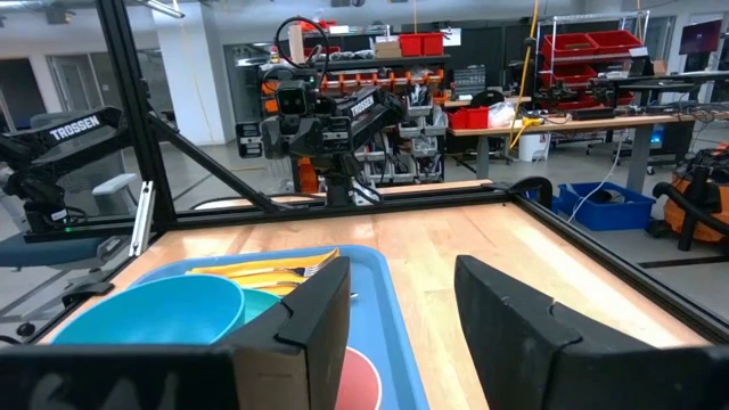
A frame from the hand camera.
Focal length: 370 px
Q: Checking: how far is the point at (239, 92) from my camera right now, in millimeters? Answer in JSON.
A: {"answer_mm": 5167}
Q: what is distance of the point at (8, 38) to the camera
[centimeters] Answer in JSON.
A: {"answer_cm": 426.9}
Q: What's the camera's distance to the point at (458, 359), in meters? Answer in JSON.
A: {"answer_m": 0.355}
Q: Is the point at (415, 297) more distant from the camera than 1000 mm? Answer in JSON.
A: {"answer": false}
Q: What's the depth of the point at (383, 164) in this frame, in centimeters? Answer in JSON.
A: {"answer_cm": 238.4}
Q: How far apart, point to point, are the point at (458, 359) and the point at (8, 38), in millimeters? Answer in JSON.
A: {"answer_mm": 6181}
